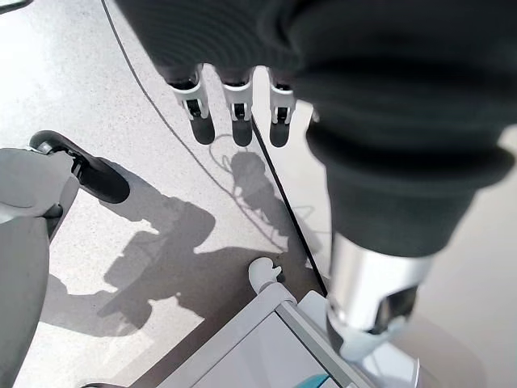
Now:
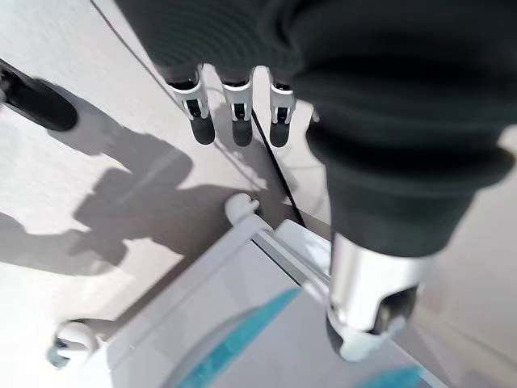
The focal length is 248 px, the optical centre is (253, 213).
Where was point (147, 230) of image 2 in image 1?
[171, 293]
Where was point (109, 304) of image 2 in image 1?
[127, 369]
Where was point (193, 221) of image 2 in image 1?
[217, 284]
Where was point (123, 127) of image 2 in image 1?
[166, 198]
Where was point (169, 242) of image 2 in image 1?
[191, 305]
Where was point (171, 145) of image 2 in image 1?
[205, 214]
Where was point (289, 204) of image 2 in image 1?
[310, 267]
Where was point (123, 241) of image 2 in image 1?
[149, 302]
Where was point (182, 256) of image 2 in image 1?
[202, 320]
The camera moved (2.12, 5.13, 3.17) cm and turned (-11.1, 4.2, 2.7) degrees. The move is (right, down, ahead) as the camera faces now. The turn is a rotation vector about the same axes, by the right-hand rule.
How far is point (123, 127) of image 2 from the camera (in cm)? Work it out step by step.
Match in image 1: (166, 198)
Lens distortion: small
Corrected for the turn = (166, 198) rotated by (11.1, -4.2, -2.7) degrees = (140, 152)
Shift in y = 152 - 127 = 25 px
Pixels from centre = 152 - 213 = -61 px
Depth = (focal length * move down - pixels from centre * move ahead) / shift = (248 * 5.13 - (-61) * 3.17) / 25 = (1272.24 - (-193.37)) / 25 = 1465.61 / 25 = 58.6 cm
